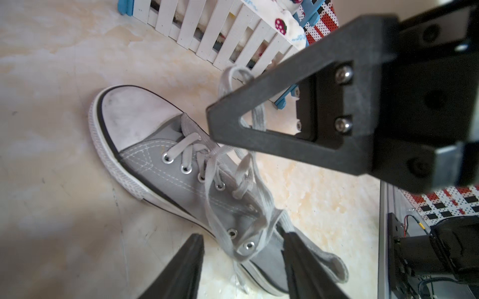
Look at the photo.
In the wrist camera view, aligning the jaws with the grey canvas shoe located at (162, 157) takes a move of 6.3 centimetres to the left and 2.1 centimetres up.
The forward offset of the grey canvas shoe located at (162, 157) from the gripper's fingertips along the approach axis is 5.4 centimetres.
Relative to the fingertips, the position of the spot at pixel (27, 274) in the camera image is lower.
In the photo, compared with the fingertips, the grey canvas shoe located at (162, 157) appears higher.
